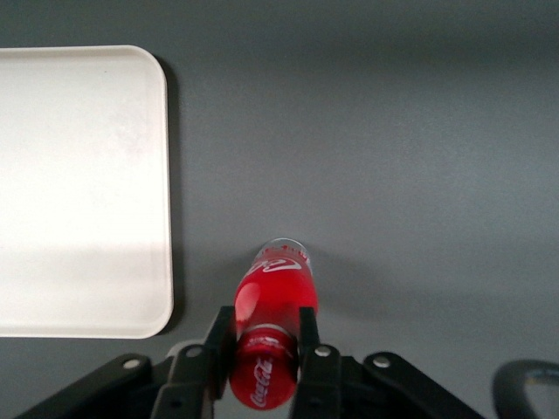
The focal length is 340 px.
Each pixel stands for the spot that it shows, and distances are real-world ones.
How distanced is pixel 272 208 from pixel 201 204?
0.07m

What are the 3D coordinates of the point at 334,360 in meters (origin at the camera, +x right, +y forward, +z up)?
(0.015, 0.103, -0.046)

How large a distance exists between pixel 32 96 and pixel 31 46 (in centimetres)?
4.5

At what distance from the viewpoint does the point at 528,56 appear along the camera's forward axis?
0.29m

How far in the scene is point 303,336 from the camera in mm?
121

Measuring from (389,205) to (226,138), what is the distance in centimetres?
15.9

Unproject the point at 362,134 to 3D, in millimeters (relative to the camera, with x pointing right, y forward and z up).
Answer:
(71, 300, 67)

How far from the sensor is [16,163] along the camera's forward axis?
0.31 m

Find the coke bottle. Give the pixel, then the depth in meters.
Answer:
(272,324), 0.148 meters

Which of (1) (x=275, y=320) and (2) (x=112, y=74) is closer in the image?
(1) (x=275, y=320)

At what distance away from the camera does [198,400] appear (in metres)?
0.09

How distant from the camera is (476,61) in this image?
29.2 cm

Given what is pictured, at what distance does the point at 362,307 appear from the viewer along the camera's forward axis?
1.018 feet

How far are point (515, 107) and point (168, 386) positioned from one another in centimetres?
34.0

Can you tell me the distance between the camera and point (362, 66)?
0.970 feet

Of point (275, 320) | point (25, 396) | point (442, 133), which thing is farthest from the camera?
point (25, 396)

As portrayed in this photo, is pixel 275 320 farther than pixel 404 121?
No

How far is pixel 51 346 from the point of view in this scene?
32.5 cm
